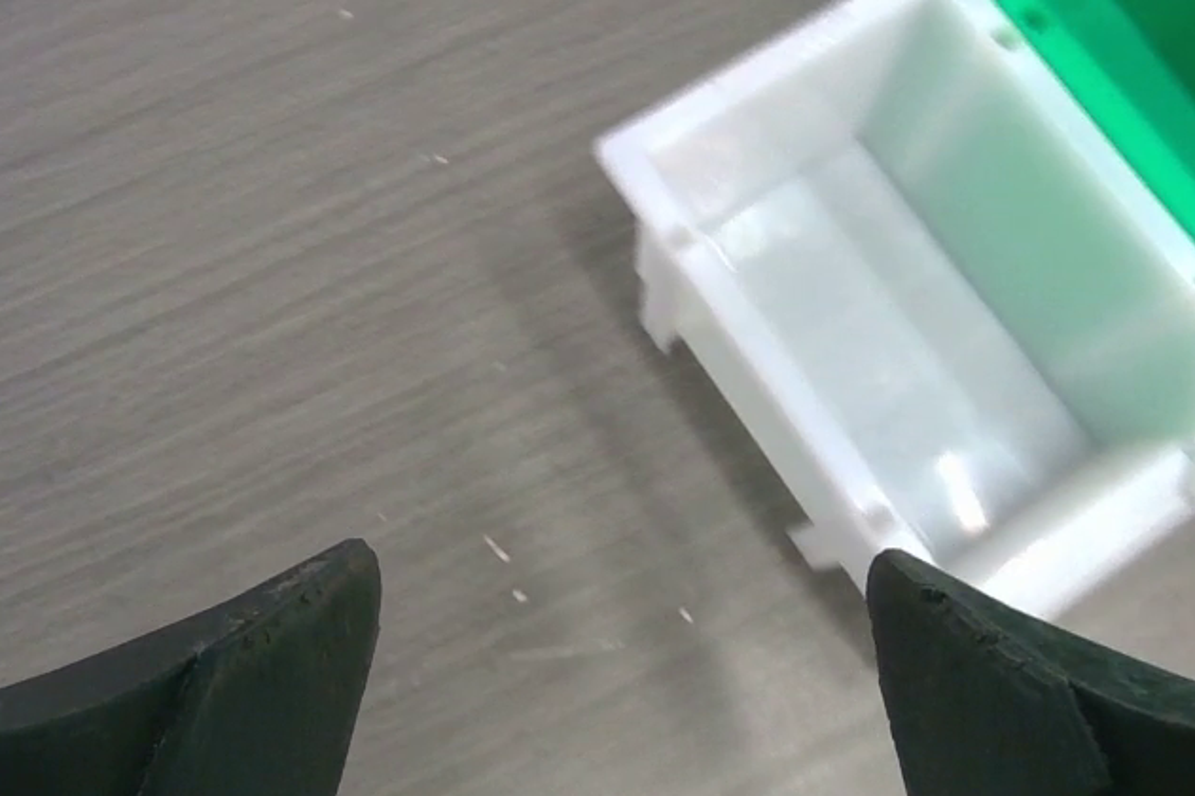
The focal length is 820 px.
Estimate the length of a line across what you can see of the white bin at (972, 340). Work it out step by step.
True span ~ 18.2 cm
Opposite edges: (751, 56), (1122, 564)
Span in the image = sqrt((1122 - 751)**2 + (564 - 56)**2) = 629 px
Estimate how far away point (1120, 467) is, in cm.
25.4
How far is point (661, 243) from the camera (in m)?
0.216
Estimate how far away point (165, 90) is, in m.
0.302
